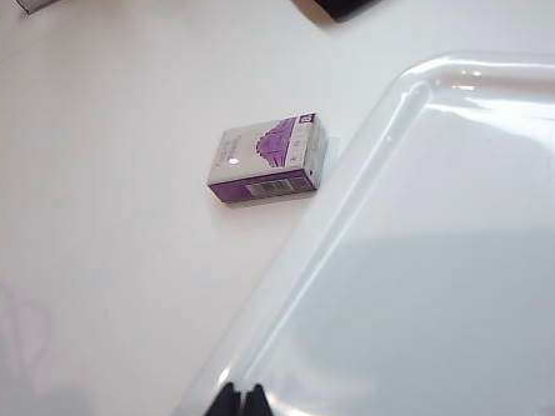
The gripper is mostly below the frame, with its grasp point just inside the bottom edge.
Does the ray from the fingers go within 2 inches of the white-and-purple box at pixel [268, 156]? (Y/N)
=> N
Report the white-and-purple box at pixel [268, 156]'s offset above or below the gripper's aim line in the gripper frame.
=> down 101 millimeters
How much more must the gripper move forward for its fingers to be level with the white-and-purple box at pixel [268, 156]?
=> about 274 millimeters
